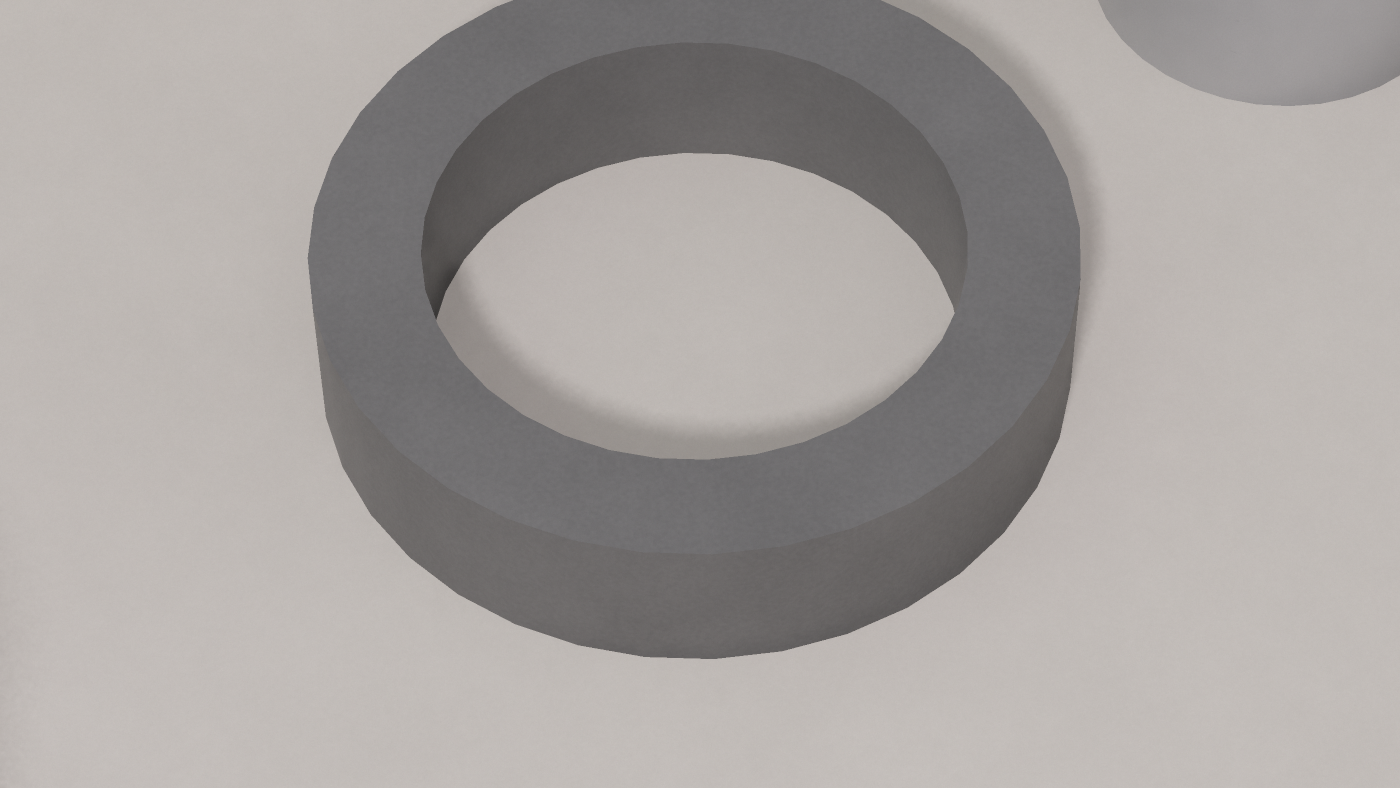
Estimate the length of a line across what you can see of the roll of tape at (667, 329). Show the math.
Actual span: about 10.4 cm
Opposite edges: (315, 329), (1075, 329)
Apparent span = 1075 - 315 = 760 px
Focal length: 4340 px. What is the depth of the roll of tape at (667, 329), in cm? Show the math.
Depth = focal length * actual span / apparent span = 4340 * 10.4 / 760 = 59.4 cm
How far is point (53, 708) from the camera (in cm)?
58.4
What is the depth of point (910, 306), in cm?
62.6
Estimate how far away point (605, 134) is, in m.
0.638
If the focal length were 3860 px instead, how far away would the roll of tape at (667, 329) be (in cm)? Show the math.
Depth = focal length * actual span / apparent span = 3860 * 10.4 / 760 = 52.8 cm
